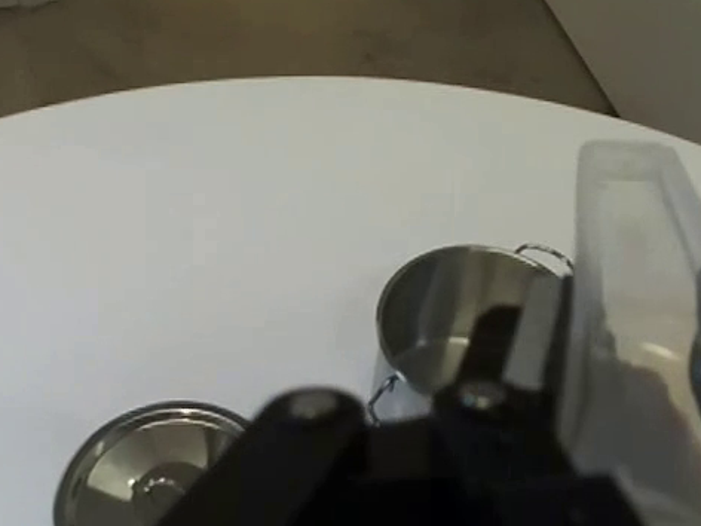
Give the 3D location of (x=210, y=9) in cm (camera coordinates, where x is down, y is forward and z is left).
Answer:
(-38.7, 167.1, 21.2)

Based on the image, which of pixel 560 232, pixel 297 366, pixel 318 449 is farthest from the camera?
pixel 560 232

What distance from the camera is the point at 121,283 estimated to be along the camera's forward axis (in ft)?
1.80

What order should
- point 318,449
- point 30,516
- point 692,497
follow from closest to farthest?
point 318,449, point 692,497, point 30,516

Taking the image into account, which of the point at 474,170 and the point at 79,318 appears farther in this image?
the point at 474,170

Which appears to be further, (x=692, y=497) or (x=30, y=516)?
(x=30, y=516)

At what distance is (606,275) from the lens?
168mm

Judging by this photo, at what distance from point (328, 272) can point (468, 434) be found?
0.44m

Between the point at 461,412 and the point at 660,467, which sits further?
the point at 660,467

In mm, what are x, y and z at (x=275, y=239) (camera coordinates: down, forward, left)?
(-12, 572, 38)

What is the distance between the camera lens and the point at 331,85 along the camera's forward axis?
25.59 inches

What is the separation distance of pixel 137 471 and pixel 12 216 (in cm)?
16.6

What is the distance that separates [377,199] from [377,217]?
0.042ft

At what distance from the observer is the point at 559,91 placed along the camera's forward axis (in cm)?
164.4

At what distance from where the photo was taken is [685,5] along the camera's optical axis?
139.9 cm

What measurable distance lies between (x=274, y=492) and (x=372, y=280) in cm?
45.1

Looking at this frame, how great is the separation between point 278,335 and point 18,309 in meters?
0.12

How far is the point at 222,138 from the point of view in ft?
2.02

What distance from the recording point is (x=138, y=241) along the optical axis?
1.853 ft

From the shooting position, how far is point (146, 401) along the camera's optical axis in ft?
1.66

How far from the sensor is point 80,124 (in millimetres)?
612

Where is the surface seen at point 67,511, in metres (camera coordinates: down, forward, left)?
(0.101, 0.459, 0.115)

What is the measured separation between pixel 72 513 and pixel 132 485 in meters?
0.03
